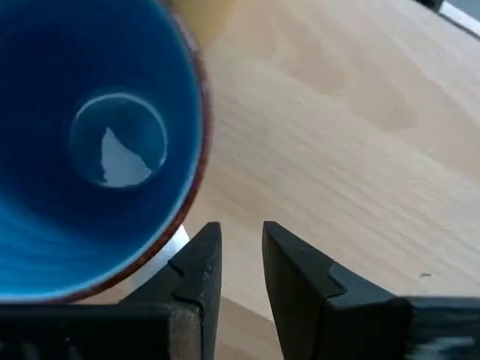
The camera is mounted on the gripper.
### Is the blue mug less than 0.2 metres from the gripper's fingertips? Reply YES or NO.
YES

